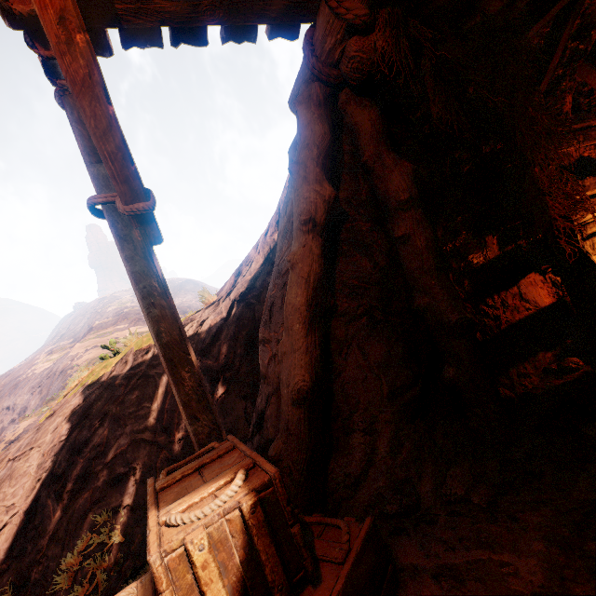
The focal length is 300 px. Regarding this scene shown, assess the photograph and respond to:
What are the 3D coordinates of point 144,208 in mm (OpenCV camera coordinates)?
(-1180, -692, 2295)

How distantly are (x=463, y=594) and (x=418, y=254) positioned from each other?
247 cm

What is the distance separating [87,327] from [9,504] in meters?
74.5

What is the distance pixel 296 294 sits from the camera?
8.61ft

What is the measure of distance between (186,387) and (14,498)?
3.37 metres

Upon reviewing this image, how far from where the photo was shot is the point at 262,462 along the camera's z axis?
1.76 m

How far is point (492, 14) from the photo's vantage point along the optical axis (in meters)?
3.42

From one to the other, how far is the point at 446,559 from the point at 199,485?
65.8 inches

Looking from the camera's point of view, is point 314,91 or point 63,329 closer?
point 314,91

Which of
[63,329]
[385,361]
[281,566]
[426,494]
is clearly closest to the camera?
[281,566]

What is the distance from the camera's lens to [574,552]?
68.4 inches

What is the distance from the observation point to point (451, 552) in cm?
196

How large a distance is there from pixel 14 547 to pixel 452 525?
4514mm

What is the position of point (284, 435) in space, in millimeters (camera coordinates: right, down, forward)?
(-112, 1144, 2482)

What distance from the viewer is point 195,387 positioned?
248 centimetres

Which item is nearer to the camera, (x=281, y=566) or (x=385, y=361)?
(x=281, y=566)

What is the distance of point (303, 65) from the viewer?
3.07m

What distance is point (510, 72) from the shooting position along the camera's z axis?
3289 mm

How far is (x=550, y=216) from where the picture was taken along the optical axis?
11.5ft

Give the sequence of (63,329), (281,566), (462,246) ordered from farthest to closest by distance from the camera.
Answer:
(63,329) → (462,246) → (281,566)

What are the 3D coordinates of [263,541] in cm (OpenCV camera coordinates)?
(-17, 121, 147)

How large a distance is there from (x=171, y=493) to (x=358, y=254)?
2.54 metres

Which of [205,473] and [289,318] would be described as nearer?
[205,473]
